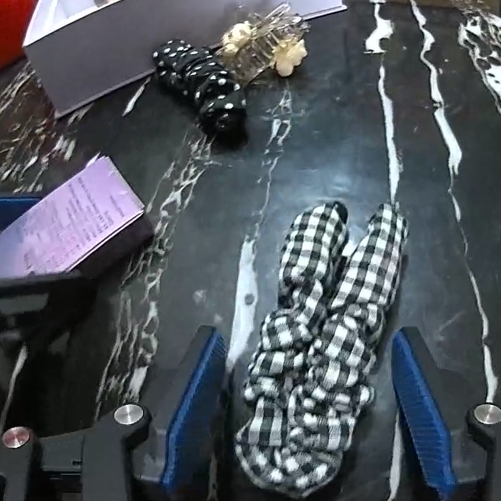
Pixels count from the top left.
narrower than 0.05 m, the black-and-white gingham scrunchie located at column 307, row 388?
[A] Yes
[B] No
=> A
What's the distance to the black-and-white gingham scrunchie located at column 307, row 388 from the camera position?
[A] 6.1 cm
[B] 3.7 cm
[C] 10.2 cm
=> C
